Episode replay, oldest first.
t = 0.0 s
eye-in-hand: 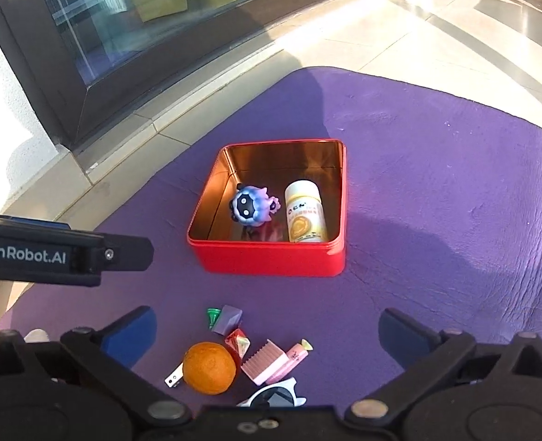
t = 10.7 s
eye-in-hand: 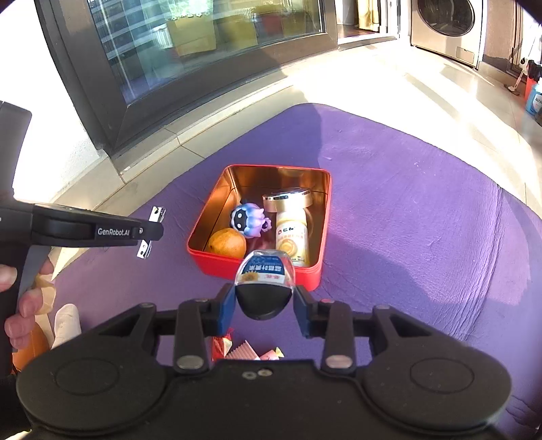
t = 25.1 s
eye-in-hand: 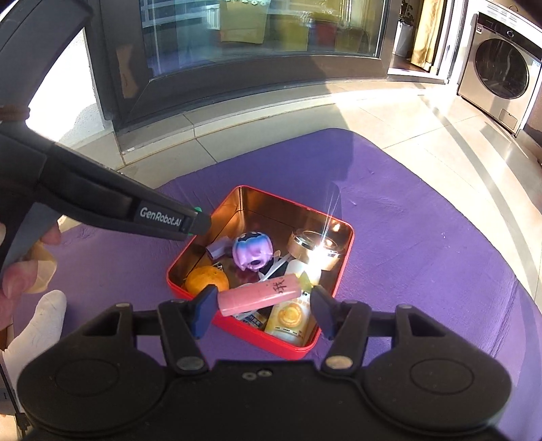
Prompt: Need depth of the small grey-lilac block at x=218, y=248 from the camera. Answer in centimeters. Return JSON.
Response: {"result_cm": 33}

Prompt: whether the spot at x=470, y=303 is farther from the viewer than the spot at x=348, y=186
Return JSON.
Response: {"result": false}

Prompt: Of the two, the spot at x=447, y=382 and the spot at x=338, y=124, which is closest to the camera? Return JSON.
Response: {"result": "spot at x=447, y=382"}

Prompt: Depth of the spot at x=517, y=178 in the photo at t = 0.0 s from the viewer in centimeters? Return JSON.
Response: {"result_cm": 42}

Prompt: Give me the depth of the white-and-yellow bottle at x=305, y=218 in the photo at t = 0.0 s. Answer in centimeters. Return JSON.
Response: {"result_cm": 38}

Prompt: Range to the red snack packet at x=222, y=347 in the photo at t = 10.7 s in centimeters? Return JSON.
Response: {"result_cm": 28}

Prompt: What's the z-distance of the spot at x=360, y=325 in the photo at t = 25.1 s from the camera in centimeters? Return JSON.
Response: {"result_cm": 8}

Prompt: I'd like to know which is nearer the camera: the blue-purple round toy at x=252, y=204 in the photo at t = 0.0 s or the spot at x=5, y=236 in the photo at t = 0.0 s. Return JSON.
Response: {"result": "spot at x=5, y=236 in the photo at t = 0.0 s"}

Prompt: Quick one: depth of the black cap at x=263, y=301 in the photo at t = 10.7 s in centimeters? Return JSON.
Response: {"result_cm": 13}

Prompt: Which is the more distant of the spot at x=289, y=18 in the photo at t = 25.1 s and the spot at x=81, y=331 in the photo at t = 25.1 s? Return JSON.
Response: {"result": "spot at x=289, y=18 in the photo at t = 25.1 s"}

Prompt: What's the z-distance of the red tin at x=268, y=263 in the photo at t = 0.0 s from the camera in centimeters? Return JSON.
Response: {"result_cm": 38}

